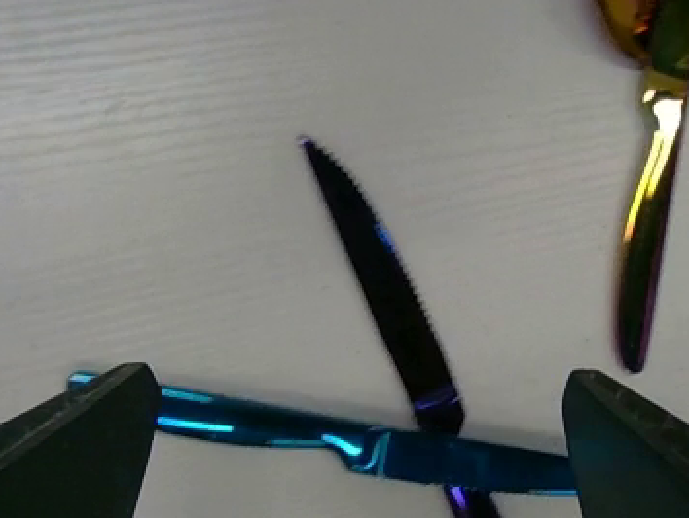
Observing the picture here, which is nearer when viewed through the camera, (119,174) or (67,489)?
(67,489)

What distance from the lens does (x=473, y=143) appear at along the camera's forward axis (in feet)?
0.917

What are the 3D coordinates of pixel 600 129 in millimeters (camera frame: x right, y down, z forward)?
(97, -49, 285)

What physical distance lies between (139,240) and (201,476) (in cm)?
8.6

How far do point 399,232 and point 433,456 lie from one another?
83 millimetres

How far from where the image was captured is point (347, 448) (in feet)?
0.891

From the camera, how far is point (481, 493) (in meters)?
0.278

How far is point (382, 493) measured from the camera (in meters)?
0.277

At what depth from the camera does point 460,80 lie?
10.98 inches

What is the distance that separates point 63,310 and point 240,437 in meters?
0.075

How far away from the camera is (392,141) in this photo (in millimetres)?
276

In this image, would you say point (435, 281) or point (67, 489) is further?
point (435, 281)

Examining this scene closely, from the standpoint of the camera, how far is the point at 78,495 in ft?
0.377

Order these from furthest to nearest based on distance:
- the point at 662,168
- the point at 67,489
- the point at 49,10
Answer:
the point at 662,168 → the point at 49,10 → the point at 67,489

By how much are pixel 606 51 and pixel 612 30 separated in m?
0.012

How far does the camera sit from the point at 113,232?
26.6 centimetres

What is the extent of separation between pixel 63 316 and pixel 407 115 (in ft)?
0.457

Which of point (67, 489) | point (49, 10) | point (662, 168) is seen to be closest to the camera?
point (67, 489)

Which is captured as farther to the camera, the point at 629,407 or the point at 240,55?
the point at 240,55

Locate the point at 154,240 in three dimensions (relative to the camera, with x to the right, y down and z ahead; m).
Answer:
(-0.065, -0.006, 0.268)

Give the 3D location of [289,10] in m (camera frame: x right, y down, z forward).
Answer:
(-0.019, -0.087, 0.272)

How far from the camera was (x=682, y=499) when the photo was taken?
0.089 metres

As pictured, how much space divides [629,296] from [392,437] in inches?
4.14
